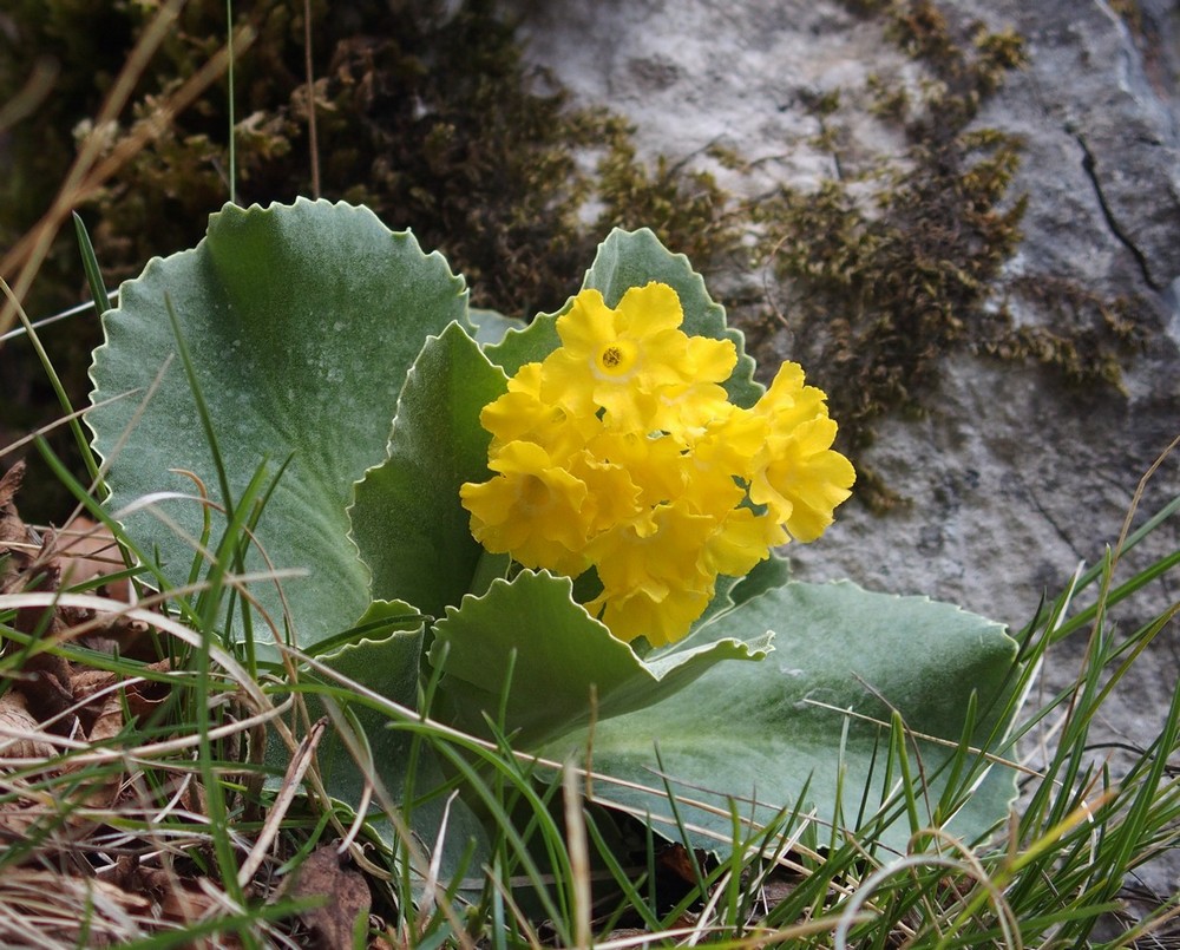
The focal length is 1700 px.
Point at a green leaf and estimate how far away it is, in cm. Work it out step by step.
Pixel: (808, 716)
Edges: (546, 755), (1014, 660)
Size in pixels = sqrt((1014 - 546)**2 + (755 - 660)**2) = 478 px
Real size ~ 7.9 cm
Depth = focal length * real size / size in pixels = 1700 * 7.9 / 478 = 28.1 cm
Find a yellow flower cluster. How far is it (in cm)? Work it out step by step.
Pixel: (651, 463)
Edges: (492, 445), (850, 484)
Size in pixels = sqrt((850 - 492)**2 + (484 - 445)**2) = 360 px
Real size ~ 5.3 cm
Depth = focal length * real size / size in pixels = 1700 * 5.3 / 360 = 25.0 cm
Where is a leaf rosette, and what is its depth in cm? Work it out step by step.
Pixel: (398, 518)
Edges: (107, 313), (1000, 808)
Size in pixels = sqrt((1000 - 107)**2 + (808 - 313)**2) = 1021 px
Real size ~ 16.4 cm
Depth = focal length * real size / size in pixels = 1700 * 16.4 / 1021 = 27.3 cm
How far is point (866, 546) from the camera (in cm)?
33.7
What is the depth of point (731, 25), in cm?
37.7
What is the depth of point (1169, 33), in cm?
39.2
